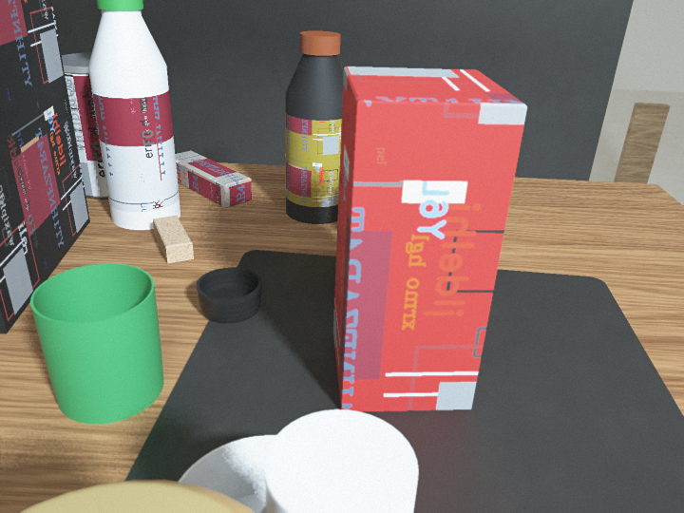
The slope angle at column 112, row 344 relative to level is 89°.
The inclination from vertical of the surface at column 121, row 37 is 22°.
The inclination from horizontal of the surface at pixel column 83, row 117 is 90°.
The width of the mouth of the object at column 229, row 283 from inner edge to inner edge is 4 centimetres.
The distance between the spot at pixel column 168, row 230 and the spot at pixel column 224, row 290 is 8 centimetres.
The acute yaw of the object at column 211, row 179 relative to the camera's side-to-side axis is 46°.
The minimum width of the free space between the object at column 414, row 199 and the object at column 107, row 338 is 9 centimetres.
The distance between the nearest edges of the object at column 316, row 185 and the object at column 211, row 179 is 3 centimetres.
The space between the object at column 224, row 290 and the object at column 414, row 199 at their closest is 5 centimetres.
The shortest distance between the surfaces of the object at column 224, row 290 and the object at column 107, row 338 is 4 centimetres.
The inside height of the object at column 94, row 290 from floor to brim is 5 centimetres.
